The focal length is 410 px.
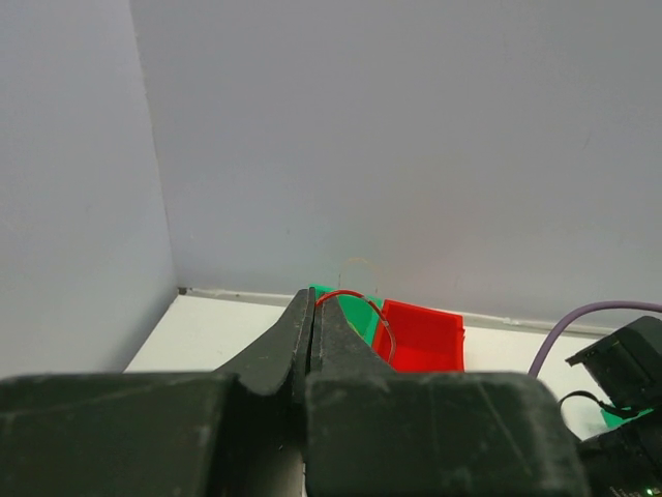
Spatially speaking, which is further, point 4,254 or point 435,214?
point 435,214

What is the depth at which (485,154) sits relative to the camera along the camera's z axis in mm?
602

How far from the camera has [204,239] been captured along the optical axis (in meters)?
0.720

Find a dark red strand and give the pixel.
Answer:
(357, 295)

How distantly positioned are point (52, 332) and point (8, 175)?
0.179 metres

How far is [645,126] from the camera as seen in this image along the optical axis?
0.562 m

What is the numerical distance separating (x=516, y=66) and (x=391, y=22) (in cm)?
17.8

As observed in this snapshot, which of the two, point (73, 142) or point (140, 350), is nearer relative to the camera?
point (73, 142)

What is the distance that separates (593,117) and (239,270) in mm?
611

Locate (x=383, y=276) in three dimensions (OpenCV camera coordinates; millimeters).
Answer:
(88, 40, 726)

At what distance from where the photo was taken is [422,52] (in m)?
0.539

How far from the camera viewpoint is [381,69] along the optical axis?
555 millimetres

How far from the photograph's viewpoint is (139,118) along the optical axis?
58.1 cm

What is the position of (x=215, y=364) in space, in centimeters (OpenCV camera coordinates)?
(-17.3, 16.1, 58.9)

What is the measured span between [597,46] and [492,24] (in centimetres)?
13.9

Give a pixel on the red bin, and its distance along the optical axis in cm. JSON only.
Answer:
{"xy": [424, 335], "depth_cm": 61.9}

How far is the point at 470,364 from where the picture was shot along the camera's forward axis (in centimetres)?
62.3

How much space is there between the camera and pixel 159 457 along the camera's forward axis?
0.030 metres
